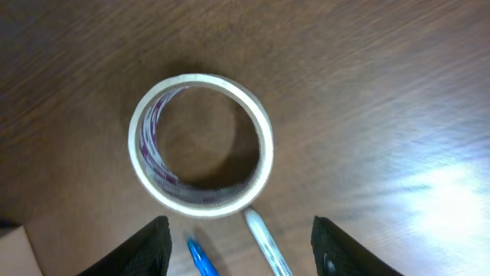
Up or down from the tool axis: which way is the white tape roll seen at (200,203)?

down

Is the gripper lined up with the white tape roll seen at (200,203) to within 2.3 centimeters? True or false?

false

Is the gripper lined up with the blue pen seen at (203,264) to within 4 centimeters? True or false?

false

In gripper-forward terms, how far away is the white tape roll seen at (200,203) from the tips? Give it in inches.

2.5 inches

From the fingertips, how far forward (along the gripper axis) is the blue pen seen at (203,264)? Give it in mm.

62 millimeters

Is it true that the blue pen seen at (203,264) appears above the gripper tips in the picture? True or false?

false

